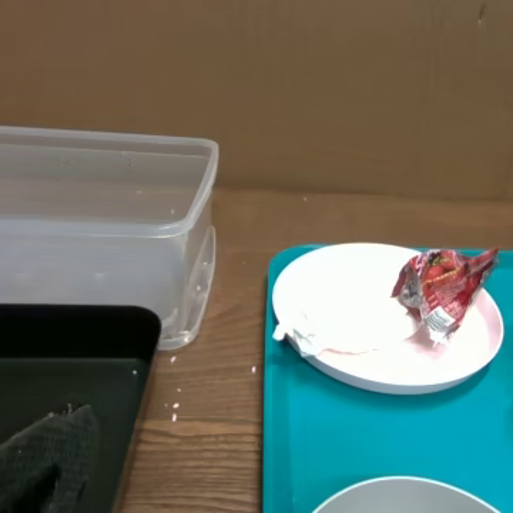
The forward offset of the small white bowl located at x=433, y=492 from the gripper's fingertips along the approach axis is 7 centimeters.
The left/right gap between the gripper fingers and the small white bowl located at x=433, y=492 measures 5 centimeters to the right.
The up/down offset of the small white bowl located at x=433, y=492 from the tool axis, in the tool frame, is 12 centimeters down.
